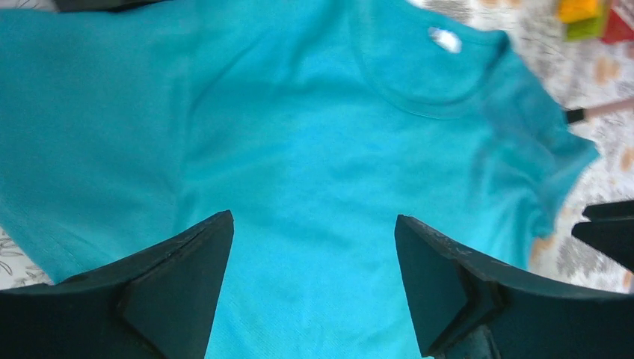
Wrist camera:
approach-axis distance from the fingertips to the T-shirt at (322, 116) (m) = 0.103
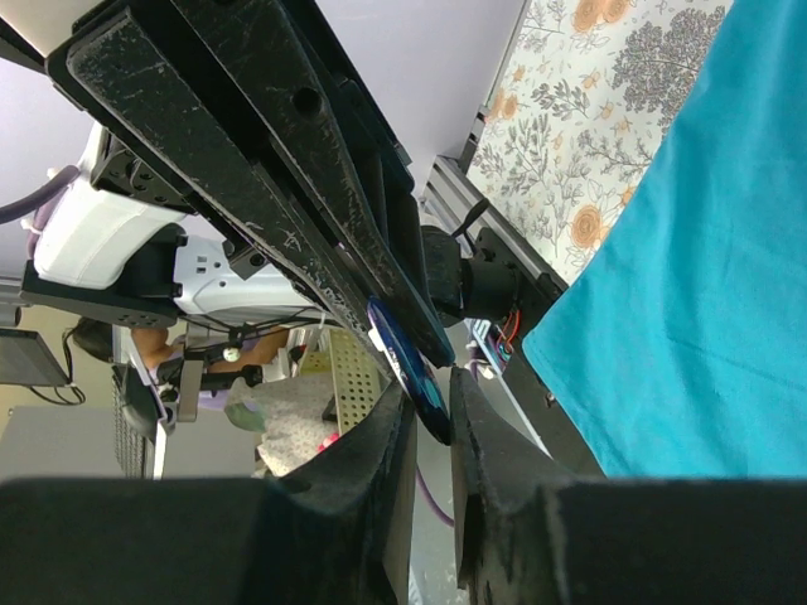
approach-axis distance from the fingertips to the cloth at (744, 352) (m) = 0.121
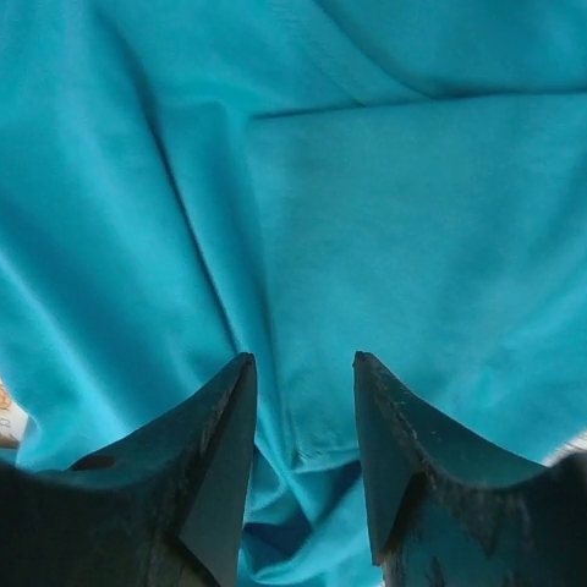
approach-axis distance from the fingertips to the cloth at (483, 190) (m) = 0.074
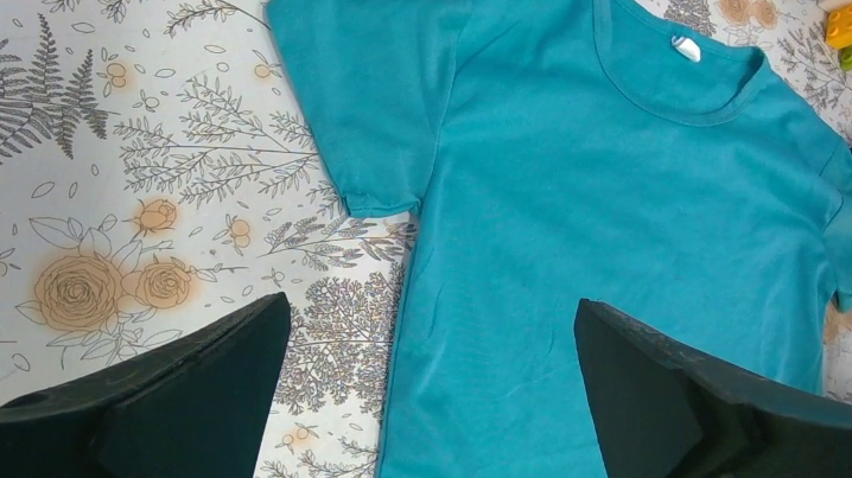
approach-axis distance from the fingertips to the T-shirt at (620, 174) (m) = 0.222
